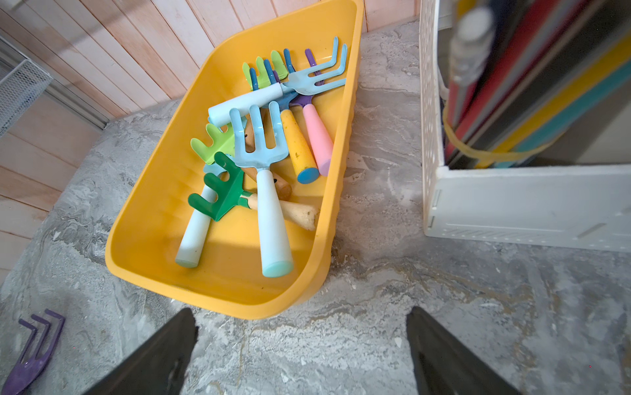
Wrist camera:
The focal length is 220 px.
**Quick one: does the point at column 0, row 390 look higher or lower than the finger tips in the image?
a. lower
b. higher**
a. lower

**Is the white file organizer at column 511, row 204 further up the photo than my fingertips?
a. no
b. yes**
b. yes

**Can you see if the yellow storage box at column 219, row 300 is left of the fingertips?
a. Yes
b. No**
a. Yes

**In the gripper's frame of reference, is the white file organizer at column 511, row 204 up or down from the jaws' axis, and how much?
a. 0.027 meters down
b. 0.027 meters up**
b. 0.027 meters up

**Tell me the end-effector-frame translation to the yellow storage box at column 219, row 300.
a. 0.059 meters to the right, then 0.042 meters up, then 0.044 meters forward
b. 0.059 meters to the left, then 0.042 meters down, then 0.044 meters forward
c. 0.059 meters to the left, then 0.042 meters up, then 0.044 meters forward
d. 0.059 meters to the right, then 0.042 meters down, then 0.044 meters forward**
b. 0.059 meters to the left, then 0.042 meters down, then 0.044 meters forward

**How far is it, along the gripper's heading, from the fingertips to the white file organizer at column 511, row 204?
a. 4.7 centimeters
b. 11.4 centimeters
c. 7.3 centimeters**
a. 4.7 centimeters

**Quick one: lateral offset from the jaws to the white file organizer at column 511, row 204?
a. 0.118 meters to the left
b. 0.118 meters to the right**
b. 0.118 meters to the right

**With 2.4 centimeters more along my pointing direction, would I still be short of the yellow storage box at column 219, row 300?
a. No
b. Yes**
b. Yes

